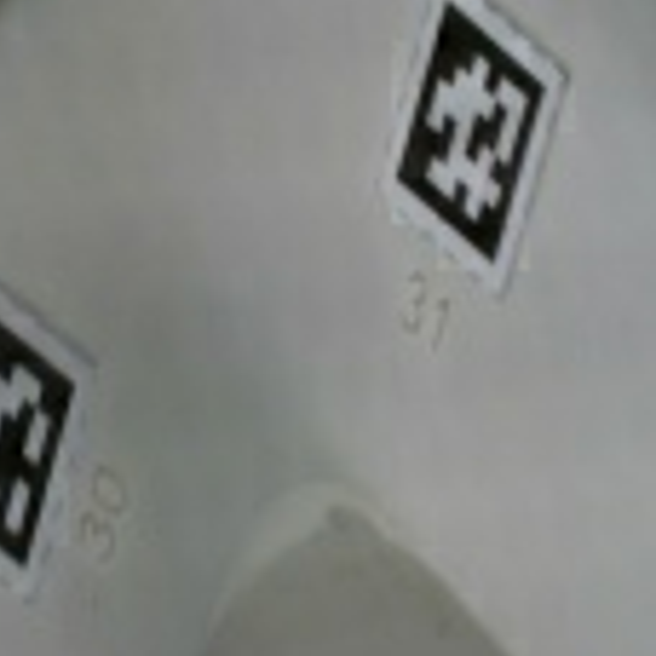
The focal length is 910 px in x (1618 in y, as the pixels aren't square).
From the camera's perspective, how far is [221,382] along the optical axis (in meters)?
0.162

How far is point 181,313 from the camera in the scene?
6.38 inches

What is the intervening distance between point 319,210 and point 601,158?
51 millimetres

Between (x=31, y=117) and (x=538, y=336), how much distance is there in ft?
0.305

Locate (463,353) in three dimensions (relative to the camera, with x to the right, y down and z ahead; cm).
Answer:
(2.5, 0.3, 16.6)

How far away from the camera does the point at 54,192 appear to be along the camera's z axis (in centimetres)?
16.0

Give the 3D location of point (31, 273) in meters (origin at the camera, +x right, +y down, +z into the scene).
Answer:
(-0.052, -0.005, 0.160)

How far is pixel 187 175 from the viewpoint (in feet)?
0.533

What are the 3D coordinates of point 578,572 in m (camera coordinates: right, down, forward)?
(0.046, 0.025, 0.166)

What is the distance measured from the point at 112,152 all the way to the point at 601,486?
9.4 cm

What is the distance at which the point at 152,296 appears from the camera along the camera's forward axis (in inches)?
6.36

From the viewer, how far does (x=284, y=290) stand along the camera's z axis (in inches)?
6.44

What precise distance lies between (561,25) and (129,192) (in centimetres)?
7.9

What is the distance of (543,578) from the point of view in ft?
0.544

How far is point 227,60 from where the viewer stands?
0.163 metres

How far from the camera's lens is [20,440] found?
159 mm

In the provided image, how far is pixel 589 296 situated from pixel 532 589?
3.2 cm

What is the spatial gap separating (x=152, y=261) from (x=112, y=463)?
0.070 feet
